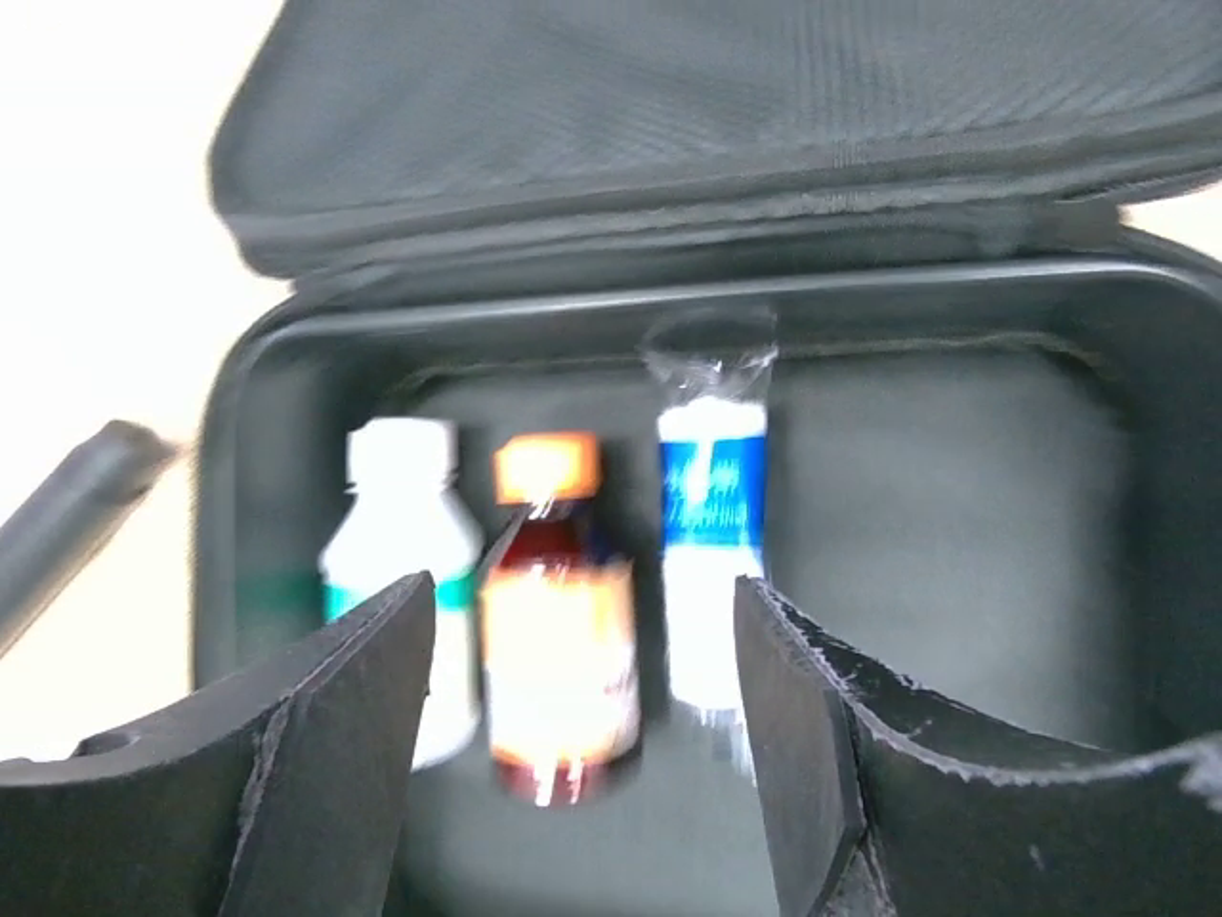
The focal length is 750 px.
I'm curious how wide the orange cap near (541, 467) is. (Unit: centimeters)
Roughly 1.9 cm.
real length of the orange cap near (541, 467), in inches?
Roughly 1.2 in.
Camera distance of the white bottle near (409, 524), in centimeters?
I'd estimate 22.5 cm.
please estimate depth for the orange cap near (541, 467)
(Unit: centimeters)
I'd say 21.2 cm.
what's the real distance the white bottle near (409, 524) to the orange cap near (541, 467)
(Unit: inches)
Straight line: 1.8 in.
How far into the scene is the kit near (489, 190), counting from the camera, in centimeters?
Its depth is about 15.9 cm.
